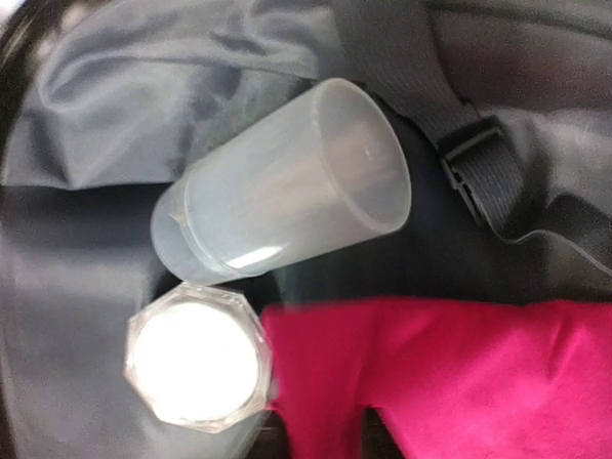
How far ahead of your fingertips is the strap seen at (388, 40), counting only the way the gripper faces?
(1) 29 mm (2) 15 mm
(1) 29 mm
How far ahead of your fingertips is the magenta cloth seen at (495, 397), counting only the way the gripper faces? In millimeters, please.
13 mm
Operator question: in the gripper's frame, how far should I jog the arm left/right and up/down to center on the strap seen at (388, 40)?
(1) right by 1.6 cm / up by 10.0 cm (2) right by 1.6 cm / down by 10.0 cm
(1) right by 1.6 cm / up by 10.0 cm
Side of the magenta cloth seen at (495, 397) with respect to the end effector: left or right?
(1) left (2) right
(2) right
